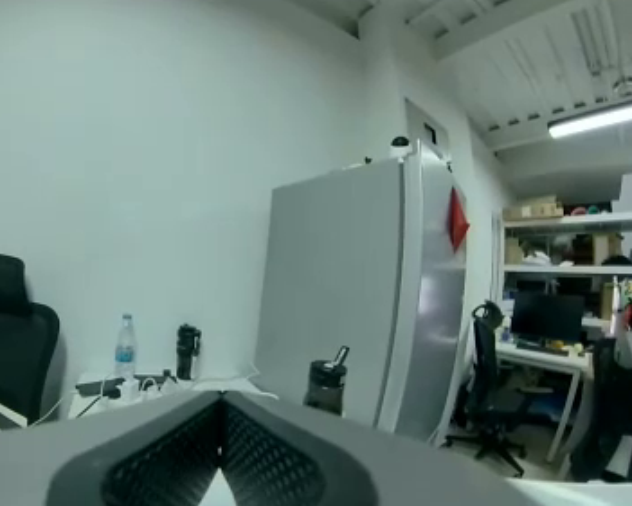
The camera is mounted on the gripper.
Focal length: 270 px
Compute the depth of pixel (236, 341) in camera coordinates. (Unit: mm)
1006 millimeters.

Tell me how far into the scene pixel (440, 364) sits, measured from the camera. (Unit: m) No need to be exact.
0.81 meters.

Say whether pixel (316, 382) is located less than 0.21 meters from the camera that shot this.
No.

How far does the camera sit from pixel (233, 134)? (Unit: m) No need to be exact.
1.02 meters.

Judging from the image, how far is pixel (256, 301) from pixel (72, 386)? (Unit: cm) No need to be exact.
77 centimeters.

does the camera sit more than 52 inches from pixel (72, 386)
No.

